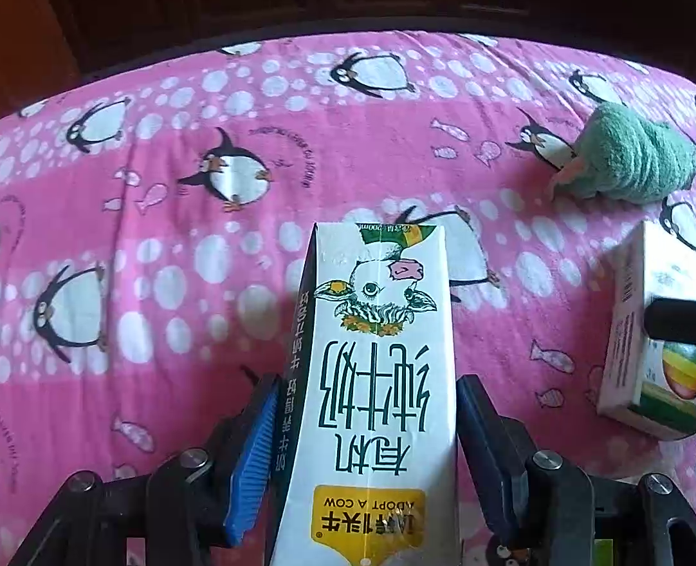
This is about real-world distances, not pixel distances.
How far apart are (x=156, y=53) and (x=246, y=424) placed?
1294 millimetres

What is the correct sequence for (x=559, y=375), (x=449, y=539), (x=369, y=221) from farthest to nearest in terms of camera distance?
1. (x=369, y=221)
2. (x=559, y=375)
3. (x=449, y=539)

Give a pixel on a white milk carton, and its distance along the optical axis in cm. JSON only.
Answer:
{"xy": [369, 416], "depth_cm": 9.6}

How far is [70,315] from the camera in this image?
16.6 centimetres

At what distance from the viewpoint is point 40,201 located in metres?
0.20

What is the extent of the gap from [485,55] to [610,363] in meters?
0.24

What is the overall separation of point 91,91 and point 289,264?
0.778 feet

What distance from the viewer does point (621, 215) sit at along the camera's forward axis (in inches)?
7.89

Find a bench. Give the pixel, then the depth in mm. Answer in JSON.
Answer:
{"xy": [54, 204], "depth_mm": 194}

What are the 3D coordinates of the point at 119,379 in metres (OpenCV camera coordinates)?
(-0.104, 0.043, 0.155)

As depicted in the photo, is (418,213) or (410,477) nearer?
(410,477)

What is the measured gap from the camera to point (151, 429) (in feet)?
0.48

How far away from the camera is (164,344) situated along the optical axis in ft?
0.54

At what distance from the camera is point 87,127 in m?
0.22

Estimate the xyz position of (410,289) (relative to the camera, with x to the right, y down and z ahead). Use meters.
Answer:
(0.018, 0.002, 0.116)

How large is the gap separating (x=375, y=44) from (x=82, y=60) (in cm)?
118.8

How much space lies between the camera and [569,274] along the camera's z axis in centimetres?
18.3

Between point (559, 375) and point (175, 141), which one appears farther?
point (175, 141)

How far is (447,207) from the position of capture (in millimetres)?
196
